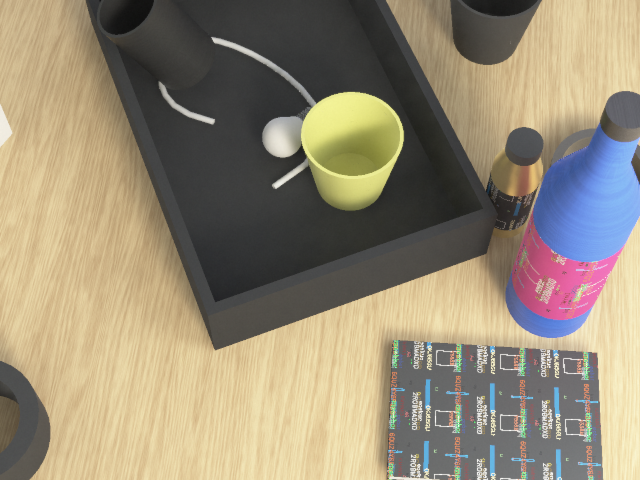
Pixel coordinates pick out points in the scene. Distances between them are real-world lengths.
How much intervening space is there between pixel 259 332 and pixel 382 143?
207mm

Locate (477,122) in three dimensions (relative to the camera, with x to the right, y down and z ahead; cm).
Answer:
(15.1, -11.3, 113.3)

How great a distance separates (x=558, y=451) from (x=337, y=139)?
1.127ft

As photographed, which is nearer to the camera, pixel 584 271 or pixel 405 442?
pixel 584 271

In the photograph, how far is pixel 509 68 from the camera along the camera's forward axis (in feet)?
3.81

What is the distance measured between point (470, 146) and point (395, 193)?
0.09m

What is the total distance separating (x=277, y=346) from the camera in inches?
40.39

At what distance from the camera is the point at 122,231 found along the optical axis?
1.08 metres

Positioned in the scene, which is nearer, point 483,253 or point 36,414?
point 36,414

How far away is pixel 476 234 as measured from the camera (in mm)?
1022

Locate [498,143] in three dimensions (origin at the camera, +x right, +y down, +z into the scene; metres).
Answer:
(0.170, -0.092, 1.122)

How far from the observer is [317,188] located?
1.09 metres

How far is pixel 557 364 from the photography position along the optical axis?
100.4cm

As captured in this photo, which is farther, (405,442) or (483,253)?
(483,253)

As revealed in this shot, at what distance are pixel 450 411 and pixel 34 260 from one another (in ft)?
1.29

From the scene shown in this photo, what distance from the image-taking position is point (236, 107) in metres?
1.14

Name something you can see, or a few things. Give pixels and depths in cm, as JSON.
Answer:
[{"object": "bulb", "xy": [284, 134], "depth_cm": 108.0}]

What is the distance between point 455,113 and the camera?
1138 millimetres
